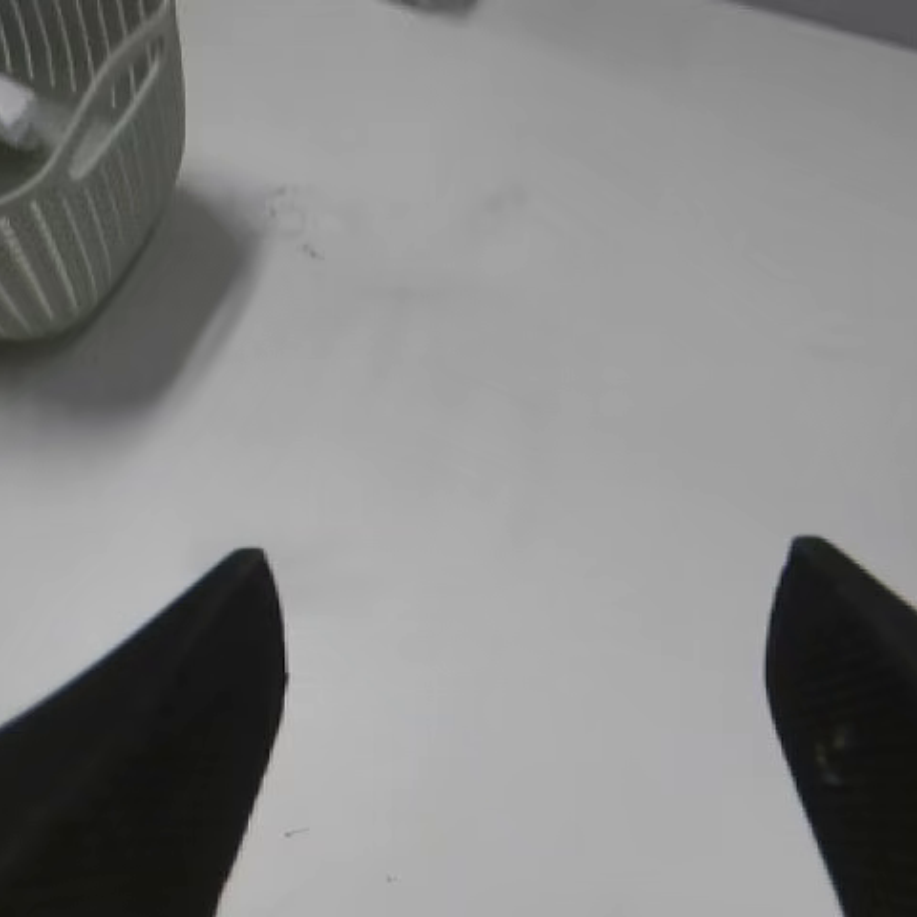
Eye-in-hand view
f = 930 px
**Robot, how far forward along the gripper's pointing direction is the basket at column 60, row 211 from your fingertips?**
24.5 cm

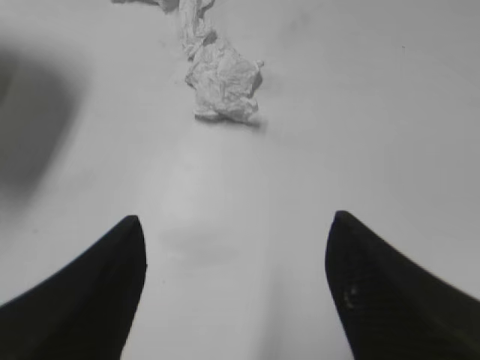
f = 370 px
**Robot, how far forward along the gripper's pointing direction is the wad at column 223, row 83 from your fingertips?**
23.4 cm

